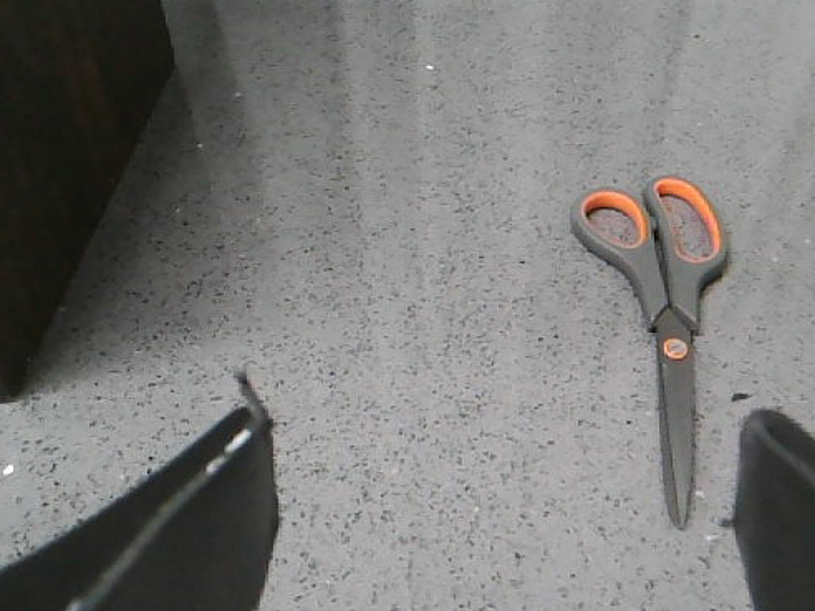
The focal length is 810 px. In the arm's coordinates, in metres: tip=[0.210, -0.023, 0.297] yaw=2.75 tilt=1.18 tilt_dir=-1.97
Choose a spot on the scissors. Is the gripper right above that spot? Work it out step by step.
Scissors: pixel (671, 255)
Where the gripper would land: below the picture
Error right in the picture ≈ 0.079 m
Error up in the picture ≈ 0.217 m
Picture right, in the arm's axes = (cos(yaw), sin(yaw)) = (cos(2.75), sin(2.75)) = (-0.924, 0.382)
Picture up, in the arm's axes = (-sin(yaw), cos(yaw)) = (-0.382, -0.924)
Move = error right * picture right + error up * picture up = 0.079 * (-0.924, 0.382) + 0.217 * (-0.382, -0.924) = (-0.156, -0.170) m
New position = tip + move = (0.210, -0.023) + (-0.156, -0.170) = (0.054, -0.193) m
Length of the move = sqrt((-0.156)^2 + (-0.170)^2) = 0.231 m
Lined up (within 0.02 m)? 0.231 >= 0.02, so no
